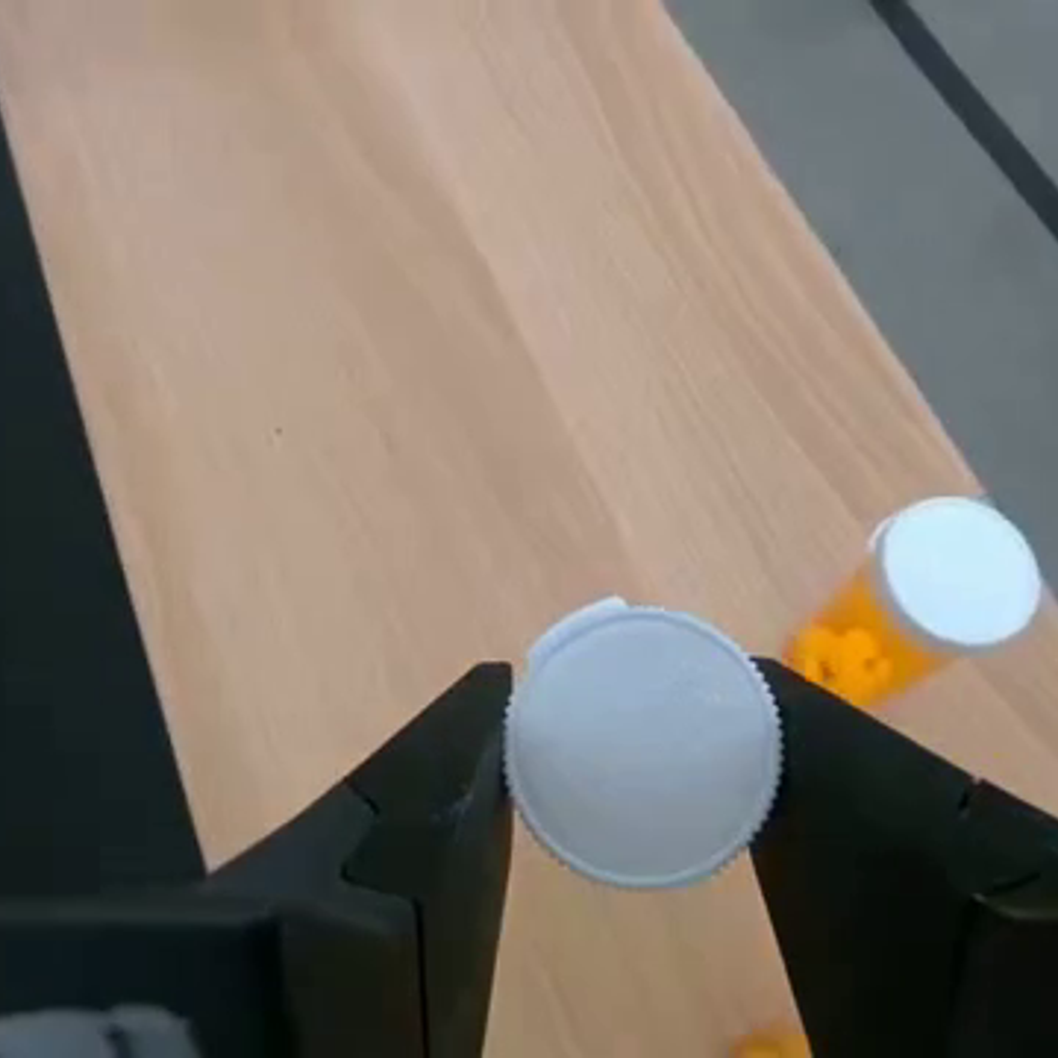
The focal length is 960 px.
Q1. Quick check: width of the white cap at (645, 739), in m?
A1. My estimate is 0.025 metres.

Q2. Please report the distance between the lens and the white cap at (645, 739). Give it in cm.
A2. The white cap at (645, 739) sits about 8.8 centimetres away.

